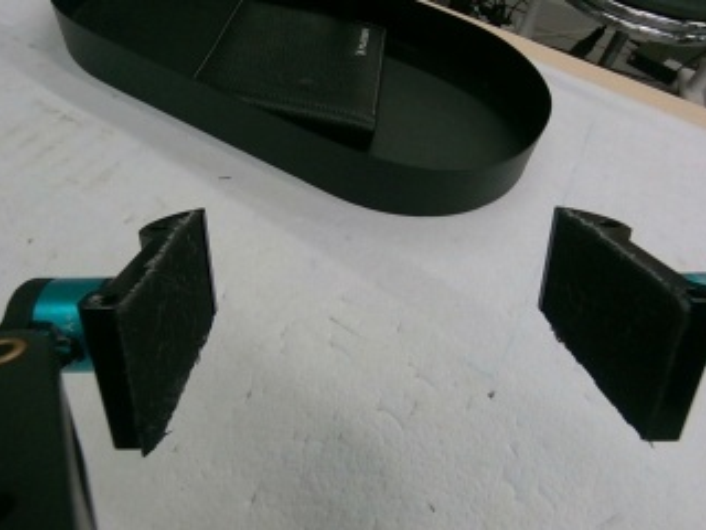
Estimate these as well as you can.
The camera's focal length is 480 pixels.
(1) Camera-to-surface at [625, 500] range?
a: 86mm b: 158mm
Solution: b
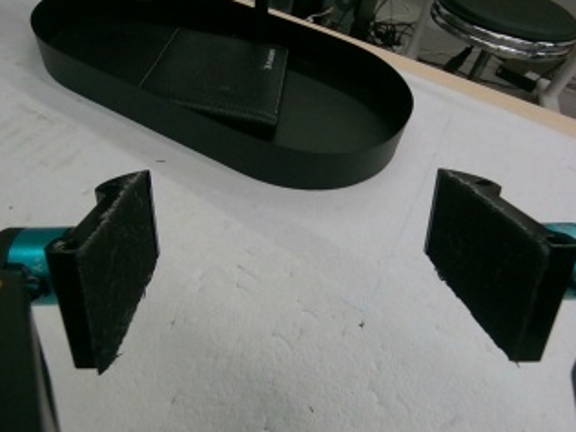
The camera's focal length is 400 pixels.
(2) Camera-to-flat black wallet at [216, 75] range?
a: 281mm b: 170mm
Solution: a
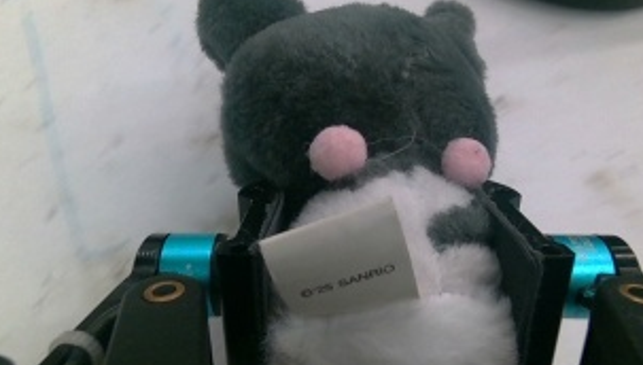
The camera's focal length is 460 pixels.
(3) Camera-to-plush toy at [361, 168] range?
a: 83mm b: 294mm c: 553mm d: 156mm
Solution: a
